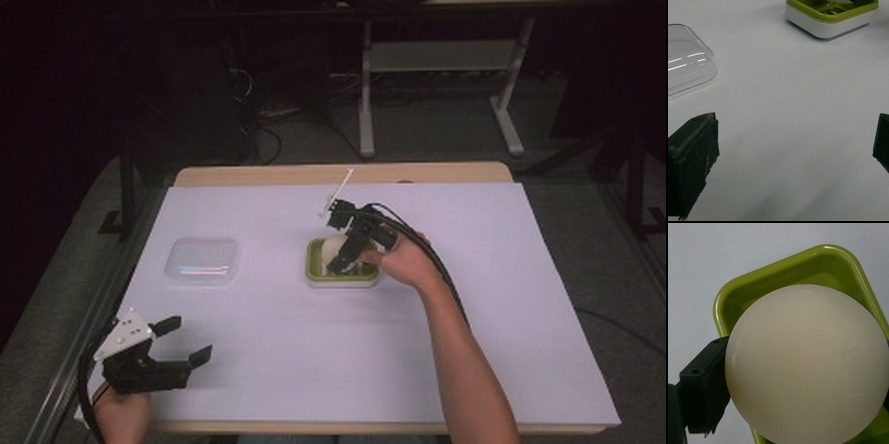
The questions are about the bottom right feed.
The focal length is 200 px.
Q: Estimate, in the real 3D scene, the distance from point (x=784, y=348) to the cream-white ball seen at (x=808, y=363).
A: Approx. 1.0 cm.
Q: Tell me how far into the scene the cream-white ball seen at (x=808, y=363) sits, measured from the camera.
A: Approx. 7.1 cm.
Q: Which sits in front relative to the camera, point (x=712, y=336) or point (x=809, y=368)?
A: Point (x=809, y=368).
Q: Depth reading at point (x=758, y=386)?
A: Approx. 7.4 cm.
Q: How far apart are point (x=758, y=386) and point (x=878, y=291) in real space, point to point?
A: Approx. 11.7 cm.
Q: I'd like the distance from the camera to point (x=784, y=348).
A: Approx. 7.2 cm.
